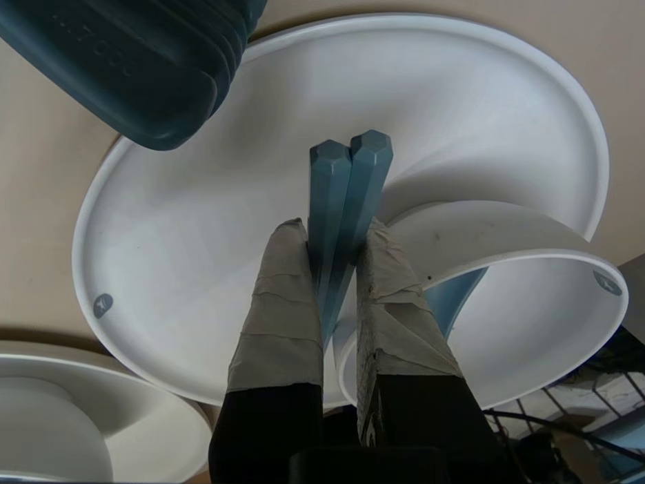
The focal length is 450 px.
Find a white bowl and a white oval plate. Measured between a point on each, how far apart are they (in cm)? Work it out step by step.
White bowl: pixel (545, 306), depth ≈ 20.5 cm
White oval plate: pixel (432, 78), depth ≈ 15.1 cm
Gap in the image plane ≈ 10.8 cm
Depth gap = 20.5 - 15.1 = 5.4 cm
Straight-line distance = √(gap in the image plane² + depth gap²) = √(10.8² + 5.4²) = 12.1 cm
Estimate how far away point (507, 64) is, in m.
0.15
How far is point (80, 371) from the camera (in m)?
0.24
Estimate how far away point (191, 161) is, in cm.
15.8
